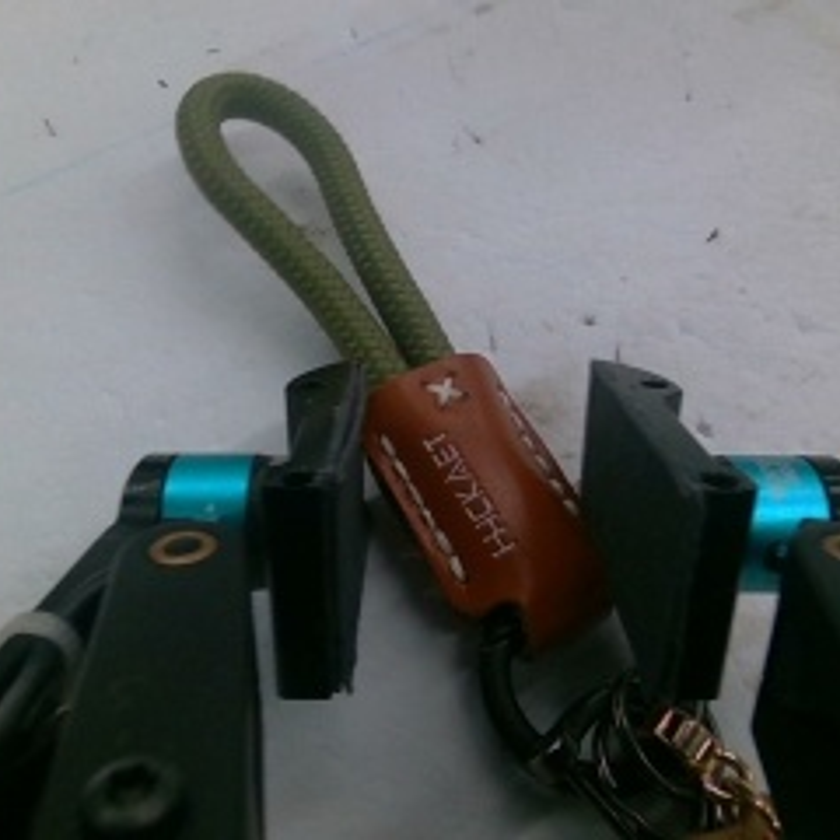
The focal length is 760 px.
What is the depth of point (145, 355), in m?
0.121
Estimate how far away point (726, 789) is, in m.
0.086
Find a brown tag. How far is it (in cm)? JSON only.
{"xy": [463, 463], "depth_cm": 8.8}
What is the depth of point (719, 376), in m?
0.121
